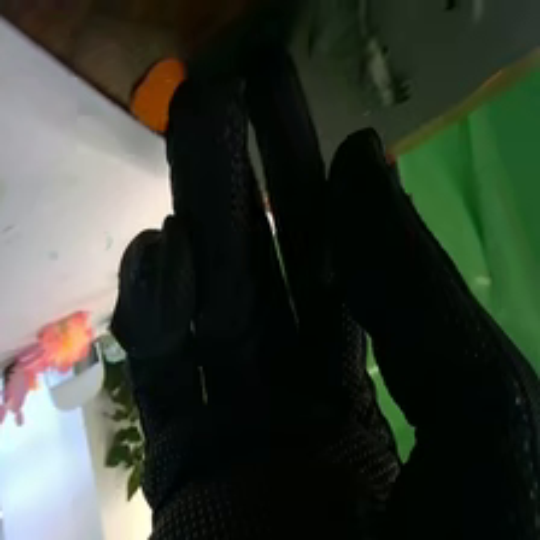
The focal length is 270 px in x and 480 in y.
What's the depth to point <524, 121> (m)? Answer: 1.07 metres
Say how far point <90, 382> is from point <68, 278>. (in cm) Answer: 284 centimetres
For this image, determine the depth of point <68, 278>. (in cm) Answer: 19 centimetres
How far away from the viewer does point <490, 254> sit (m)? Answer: 1.12 metres
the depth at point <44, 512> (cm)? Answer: 258 centimetres
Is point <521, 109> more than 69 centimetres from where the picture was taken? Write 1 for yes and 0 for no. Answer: 1
